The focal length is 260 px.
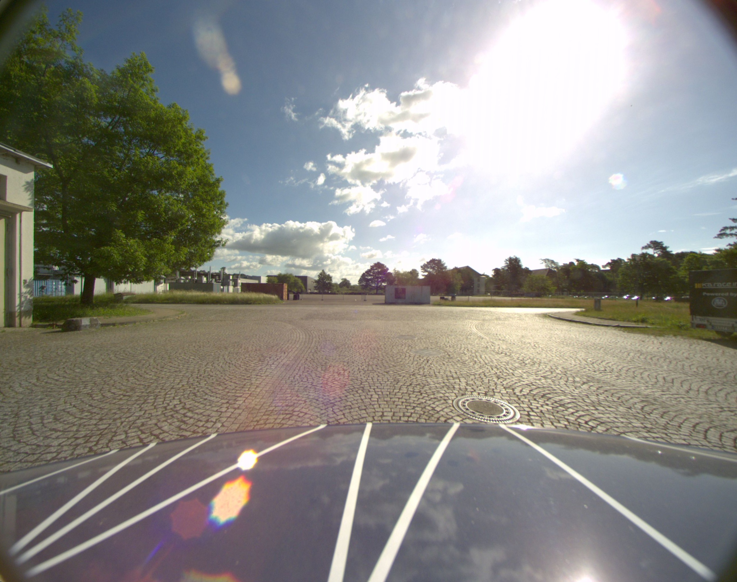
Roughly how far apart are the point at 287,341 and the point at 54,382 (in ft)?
15.9

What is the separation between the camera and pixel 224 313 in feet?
60.0

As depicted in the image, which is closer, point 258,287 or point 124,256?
point 124,256

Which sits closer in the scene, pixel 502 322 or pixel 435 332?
pixel 435 332

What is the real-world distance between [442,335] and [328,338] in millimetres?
4207

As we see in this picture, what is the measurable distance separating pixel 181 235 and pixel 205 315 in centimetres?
522

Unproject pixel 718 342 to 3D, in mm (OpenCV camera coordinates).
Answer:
(11301, 1590, 8393)

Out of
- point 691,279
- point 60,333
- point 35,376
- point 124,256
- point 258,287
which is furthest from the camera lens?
point 258,287

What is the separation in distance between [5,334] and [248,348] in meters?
7.89

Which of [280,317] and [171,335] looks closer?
[171,335]

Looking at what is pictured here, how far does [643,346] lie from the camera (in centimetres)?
779

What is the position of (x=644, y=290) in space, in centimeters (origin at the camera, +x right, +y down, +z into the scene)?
(6184, -76, 5827)

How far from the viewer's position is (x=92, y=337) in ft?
26.7

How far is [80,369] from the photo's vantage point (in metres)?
5.11

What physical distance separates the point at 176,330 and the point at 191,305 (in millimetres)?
19194

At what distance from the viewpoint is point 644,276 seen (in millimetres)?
58684

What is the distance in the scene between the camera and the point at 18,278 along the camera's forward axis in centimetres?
848

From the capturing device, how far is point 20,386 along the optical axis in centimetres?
415

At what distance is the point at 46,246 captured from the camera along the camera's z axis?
10863mm

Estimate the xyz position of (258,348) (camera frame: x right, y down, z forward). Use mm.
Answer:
(-3186, 1559, 7382)

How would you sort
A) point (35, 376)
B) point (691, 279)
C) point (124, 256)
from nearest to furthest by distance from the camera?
1. point (35, 376)
2. point (691, 279)
3. point (124, 256)

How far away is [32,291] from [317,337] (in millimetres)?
9757

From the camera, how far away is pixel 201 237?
57.1ft
